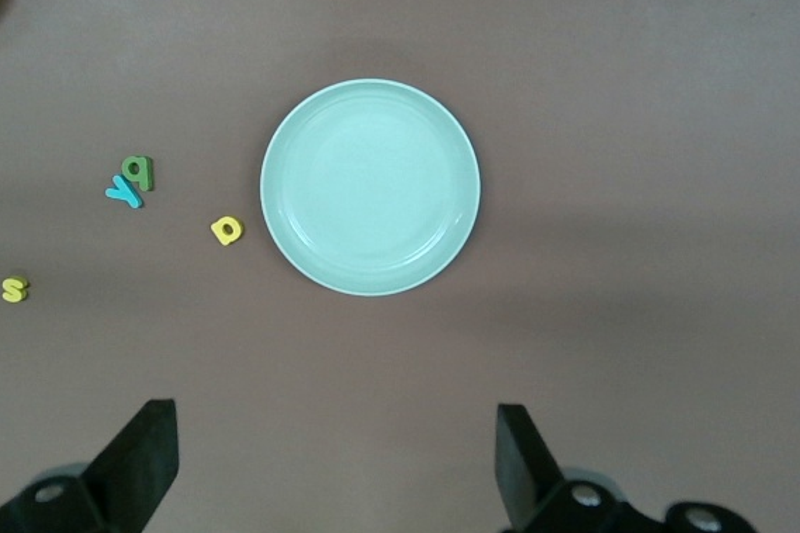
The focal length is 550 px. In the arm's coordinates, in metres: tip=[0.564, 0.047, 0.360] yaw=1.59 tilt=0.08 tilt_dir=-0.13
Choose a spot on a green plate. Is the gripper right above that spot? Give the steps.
Green plate: pixel (370, 187)
Where the gripper would land: (366, 208)
Error right in the image: about 0.004 m
Error up in the image: about 0.020 m
Image right, in the arm's axes = (cos(yaw), sin(yaw)) = (cos(1.59), sin(1.59)) = (-0.019, 1.000)
Image up, in the arm's axes = (-sin(yaw), cos(yaw)) = (-1.000, -0.019)
Move = error right * image right + error up * image up = 0.004 * (-0.019, 1.000) + 0.020 * (-1.000, -0.019) = (-0.020, 0.004) m
New position = tip + move = (0.564, 0.047) + (-0.020, 0.004) = (0.544, 0.051) m
Distance to move = sqrt((-0.020)^2 + 0.004^2) = 0.02040 m
Lined up (within 0.02 m)? 0.02040 >= 0.02, so no
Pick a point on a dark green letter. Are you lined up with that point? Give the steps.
Dark green letter: pixel (138, 172)
Where the gripper would land: (366, 208)
Error right in the image: about -0.213 m
Error up in the image: about 0.038 m
Image right, in the arm's axes = (cos(yaw), sin(yaw)) = (cos(1.59), sin(1.59)) = (-0.019, 1.000)
Image up, in the arm's axes = (-sin(yaw), cos(yaw)) = (-1.000, -0.019)
Move = error right * image right + error up * image up = -0.213 * (-0.019, 1.000) + 0.038 * (-1.000, -0.019) = (-0.034, -0.214) m
New position = tip + move = (0.564, 0.047) + (-0.034, -0.214) = (0.530, -0.167) m
Distance to move = sqrt((-0.034)^2 + (-0.214)^2) = 0.217 m
Lined up (within 0.02 m)? 0.217 >= 0.02, so no
